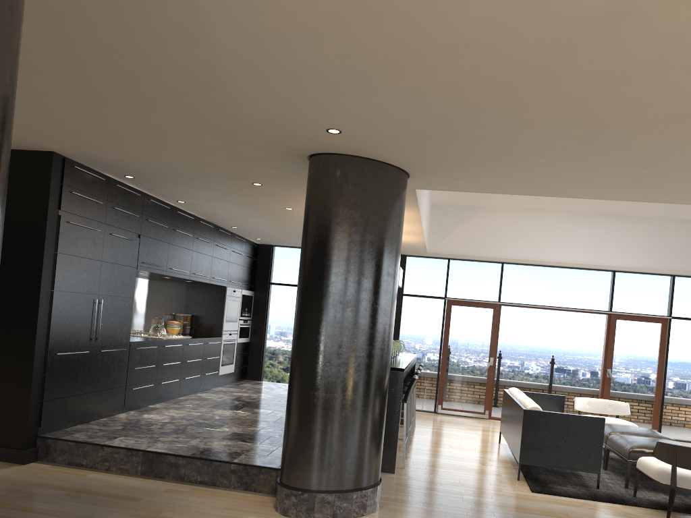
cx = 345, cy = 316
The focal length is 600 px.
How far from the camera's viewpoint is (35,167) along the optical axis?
17.1 feet

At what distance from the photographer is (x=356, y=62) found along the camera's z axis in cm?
283

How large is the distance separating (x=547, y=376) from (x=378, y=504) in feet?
26.4

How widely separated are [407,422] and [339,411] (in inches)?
94.2

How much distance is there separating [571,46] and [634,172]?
205 cm

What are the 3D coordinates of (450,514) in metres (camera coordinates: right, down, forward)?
(0.86, 1.62, 4.86)

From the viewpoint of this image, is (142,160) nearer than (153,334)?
Yes

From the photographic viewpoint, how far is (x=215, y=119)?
3.88 metres

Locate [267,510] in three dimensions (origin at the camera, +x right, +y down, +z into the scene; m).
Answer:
(-0.60, 1.49, 4.55)

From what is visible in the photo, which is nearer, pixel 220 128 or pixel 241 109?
pixel 241 109

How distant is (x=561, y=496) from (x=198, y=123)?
4646 millimetres

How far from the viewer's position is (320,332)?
4.43 meters

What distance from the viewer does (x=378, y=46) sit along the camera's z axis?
264 centimetres

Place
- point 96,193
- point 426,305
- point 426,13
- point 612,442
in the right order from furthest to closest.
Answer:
1. point 426,305
2. point 612,442
3. point 96,193
4. point 426,13

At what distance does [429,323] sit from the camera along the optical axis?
10.6 meters

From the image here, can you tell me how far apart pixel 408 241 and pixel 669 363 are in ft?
16.3

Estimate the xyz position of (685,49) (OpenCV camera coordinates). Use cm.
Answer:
(138, -108, 242)

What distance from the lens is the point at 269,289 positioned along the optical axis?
11.0m

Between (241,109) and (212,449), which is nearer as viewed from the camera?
(241,109)

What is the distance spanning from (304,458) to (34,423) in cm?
257

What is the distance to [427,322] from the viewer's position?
1056cm

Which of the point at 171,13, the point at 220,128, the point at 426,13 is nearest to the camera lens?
the point at 426,13

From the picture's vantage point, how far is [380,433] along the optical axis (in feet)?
15.6
